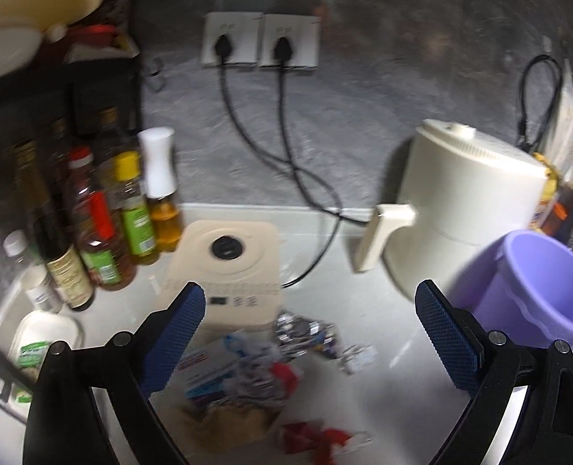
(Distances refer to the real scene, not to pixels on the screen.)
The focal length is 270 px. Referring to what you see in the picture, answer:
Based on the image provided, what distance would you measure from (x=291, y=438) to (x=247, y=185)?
15.85 inches

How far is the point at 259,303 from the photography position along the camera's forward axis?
341mm

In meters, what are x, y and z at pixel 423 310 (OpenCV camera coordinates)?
(0.057, 0.034, 0.098)

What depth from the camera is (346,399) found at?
0.258 meters

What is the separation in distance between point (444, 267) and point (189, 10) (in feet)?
1.786

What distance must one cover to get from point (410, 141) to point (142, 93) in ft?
1.612

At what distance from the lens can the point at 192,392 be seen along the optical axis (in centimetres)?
22.9

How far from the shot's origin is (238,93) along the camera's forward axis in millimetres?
377

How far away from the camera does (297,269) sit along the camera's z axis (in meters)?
0.440

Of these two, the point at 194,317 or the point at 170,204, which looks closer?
the point at 194,317

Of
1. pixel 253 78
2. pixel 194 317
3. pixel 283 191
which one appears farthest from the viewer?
pixel 283 191

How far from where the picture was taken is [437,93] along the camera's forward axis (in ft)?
1.247

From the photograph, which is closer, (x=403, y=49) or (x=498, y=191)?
(x=498, y=191)

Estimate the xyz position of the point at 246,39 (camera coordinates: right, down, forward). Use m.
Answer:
(-0.068, -0.287, 0.318)

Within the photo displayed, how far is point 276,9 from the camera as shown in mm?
298

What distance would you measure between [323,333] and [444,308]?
0.229 m

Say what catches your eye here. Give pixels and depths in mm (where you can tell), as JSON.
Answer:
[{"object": "blue-and-white packet", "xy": [218, 369], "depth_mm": 259}, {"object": "red wrapper", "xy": [313, 445]}, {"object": "silver foil wrapper", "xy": [305, 328], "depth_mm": 299}, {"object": "beige board", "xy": [227, 270], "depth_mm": 387}, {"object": "white appliance", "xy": [460, 210], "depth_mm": 274}]

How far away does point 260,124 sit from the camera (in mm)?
410
